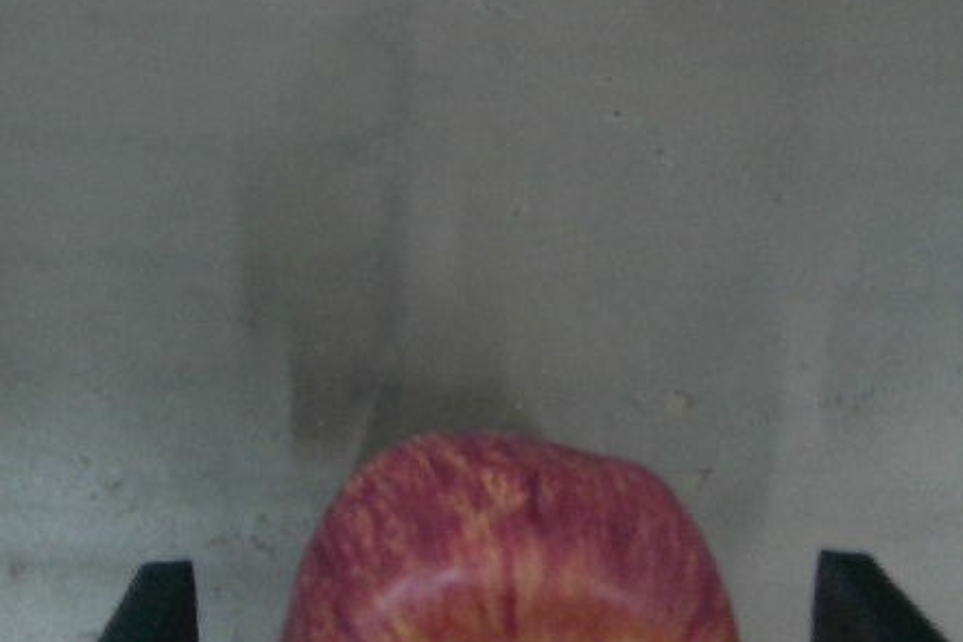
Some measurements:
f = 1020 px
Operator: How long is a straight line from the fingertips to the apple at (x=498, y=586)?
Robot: 1.8 inches
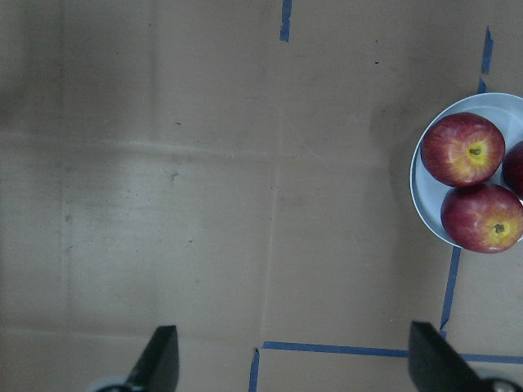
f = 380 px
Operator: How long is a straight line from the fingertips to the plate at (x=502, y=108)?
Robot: 16.5 inches
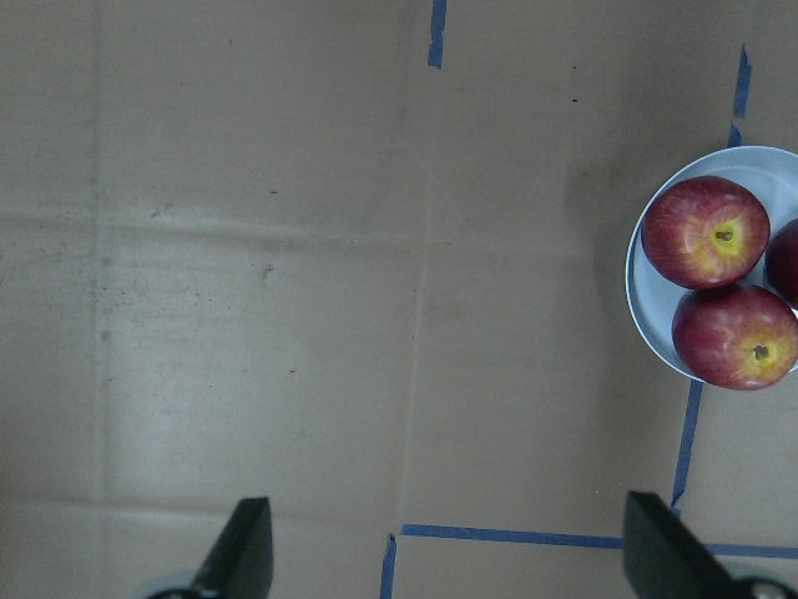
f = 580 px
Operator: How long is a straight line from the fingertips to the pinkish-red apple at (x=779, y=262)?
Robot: 15.3 inches
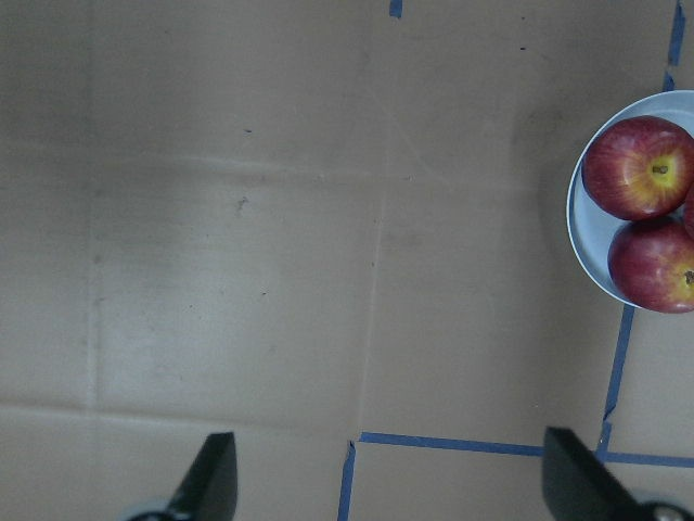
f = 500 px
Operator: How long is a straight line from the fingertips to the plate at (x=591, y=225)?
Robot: 13.8 inches
